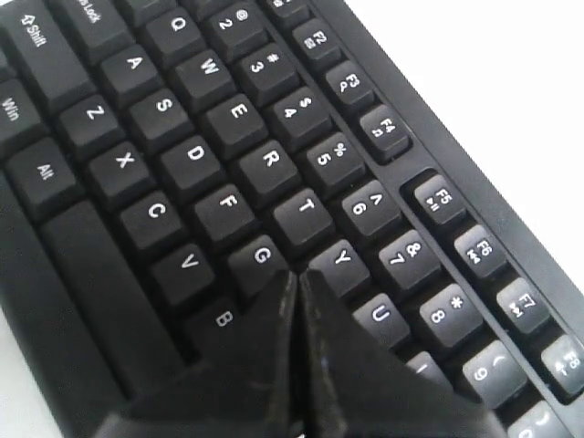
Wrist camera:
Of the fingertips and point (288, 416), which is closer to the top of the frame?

the fingertips

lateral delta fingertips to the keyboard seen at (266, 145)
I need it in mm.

9 mm to the left

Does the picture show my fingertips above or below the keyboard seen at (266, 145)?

below

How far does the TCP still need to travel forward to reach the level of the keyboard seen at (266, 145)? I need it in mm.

36 mm

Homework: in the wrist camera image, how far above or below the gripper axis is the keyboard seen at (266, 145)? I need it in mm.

41 mm up

